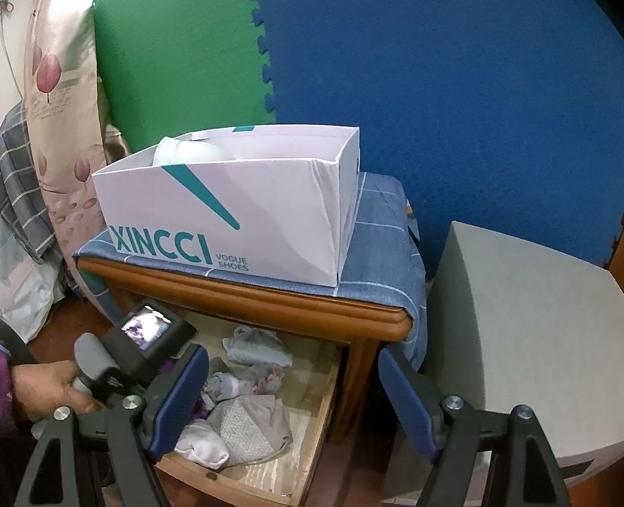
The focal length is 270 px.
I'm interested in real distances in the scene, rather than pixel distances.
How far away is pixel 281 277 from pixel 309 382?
22.9cm

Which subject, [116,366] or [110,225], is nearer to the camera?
[116,366]

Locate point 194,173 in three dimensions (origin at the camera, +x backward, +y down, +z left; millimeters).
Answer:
(-199, -67, 95)

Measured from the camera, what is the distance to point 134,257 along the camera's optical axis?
278 mm

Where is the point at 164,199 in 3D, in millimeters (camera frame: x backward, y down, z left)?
(-223, -53, 138)

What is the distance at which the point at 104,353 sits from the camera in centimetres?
19.4

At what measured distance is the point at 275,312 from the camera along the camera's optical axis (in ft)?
0.789

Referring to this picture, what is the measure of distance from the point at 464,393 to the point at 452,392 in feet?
0.120

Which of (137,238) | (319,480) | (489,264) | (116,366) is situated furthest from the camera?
(319,480)

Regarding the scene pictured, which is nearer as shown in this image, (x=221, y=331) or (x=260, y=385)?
(x=260, y=385)

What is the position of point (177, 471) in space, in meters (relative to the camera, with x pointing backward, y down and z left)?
(-0.164, 0.202, 0.122)

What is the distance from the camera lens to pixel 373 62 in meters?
0.429

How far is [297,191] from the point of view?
19.6cm

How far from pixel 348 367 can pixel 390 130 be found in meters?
0.460

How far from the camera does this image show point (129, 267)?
0.276 m

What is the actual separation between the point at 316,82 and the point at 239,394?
0.597m

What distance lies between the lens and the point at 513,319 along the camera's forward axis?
242 millimetres

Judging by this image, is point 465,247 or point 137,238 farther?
point 465,247

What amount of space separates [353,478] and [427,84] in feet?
2.726

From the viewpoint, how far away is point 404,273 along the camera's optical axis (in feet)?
0.858

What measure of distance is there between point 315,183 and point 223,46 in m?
0.574

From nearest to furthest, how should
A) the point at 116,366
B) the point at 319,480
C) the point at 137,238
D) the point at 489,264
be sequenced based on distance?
the point at 116,366 < the point at 137,238 < the point at 489,264 < the point at 319,480

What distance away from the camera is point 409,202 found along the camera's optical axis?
1.888 ft
